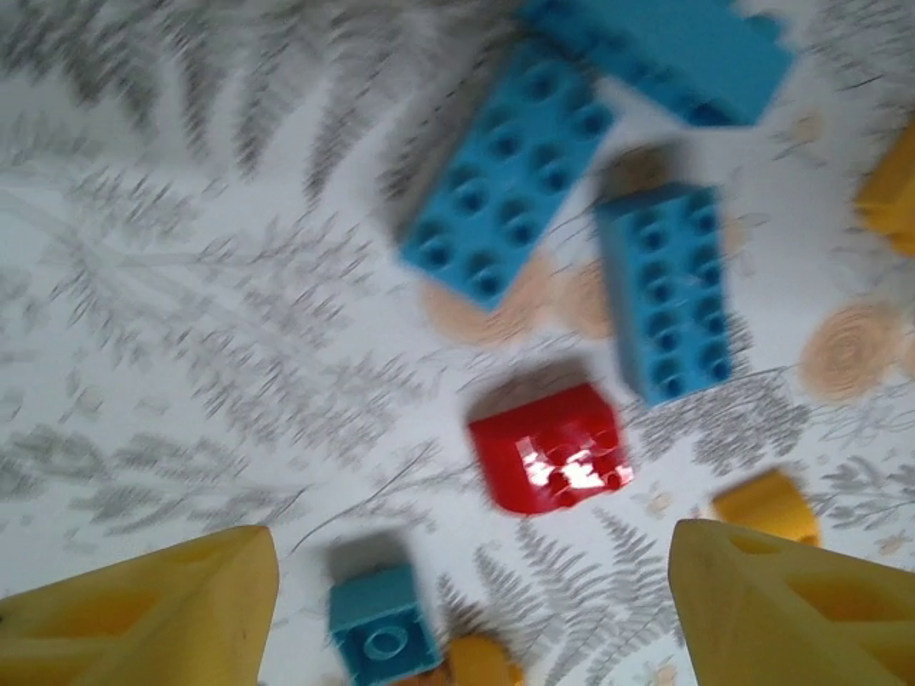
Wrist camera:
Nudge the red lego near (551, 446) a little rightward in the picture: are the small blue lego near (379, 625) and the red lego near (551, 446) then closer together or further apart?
further apart
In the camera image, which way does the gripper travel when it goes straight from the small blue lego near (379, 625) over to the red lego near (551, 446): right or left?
right
